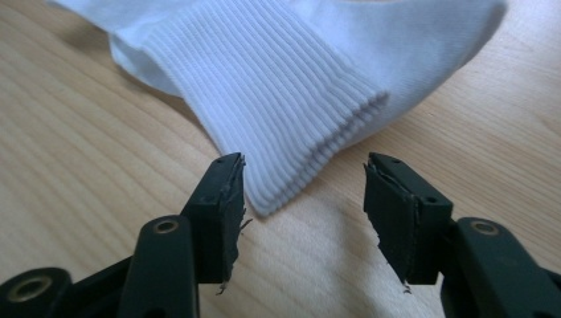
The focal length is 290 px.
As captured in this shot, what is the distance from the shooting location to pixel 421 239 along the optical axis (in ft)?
0.22

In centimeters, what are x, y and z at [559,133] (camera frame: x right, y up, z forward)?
(13.6, 1.2, 13.9)

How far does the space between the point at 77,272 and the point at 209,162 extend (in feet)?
0.22

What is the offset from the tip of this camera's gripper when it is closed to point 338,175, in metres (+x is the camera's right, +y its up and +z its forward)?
(0.017, -0.001, 0.018)

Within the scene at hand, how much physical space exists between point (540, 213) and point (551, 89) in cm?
7.7

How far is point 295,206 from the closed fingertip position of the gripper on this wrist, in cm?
1.8

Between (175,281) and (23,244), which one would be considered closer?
(175,281)

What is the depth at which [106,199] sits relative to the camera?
0.13m

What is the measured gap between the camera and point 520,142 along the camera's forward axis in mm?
137

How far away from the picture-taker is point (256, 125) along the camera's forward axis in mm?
114

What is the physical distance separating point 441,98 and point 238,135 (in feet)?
0.36

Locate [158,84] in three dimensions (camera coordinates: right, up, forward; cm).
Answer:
(-6.4, 3.9, 15.2)

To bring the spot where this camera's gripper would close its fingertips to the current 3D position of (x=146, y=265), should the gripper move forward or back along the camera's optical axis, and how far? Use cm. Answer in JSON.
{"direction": "back", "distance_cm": 5.8}

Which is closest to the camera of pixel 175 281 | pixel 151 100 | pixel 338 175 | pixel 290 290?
pixel 175 281

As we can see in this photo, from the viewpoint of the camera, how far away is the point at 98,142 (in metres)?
0.14

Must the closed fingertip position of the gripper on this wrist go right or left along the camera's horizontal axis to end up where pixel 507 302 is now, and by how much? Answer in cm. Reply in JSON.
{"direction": "right", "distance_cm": 2.8}

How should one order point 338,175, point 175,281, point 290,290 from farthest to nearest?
point 338,175 → point 290,290 → point 175,281

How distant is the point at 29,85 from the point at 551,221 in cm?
26.4

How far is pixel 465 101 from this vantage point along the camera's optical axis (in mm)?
150

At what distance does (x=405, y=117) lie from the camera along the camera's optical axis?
0.14 m

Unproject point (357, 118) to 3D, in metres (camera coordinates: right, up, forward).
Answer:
(0.026, 0.014, 0.097)

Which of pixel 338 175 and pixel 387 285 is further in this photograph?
pixel 338 175

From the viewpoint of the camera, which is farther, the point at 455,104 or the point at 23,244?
the point at 455,104

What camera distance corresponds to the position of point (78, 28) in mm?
182

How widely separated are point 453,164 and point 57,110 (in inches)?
7.89

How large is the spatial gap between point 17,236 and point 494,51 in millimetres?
258

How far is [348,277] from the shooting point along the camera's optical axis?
0.11 metres
